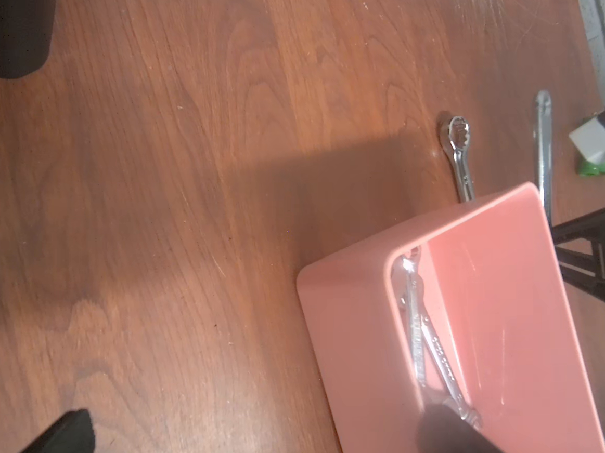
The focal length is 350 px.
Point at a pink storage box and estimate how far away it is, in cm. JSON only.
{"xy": [497, 305], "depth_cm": 26.1}
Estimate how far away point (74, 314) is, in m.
0.165
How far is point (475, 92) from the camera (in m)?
0.362
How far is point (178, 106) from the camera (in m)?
0.202
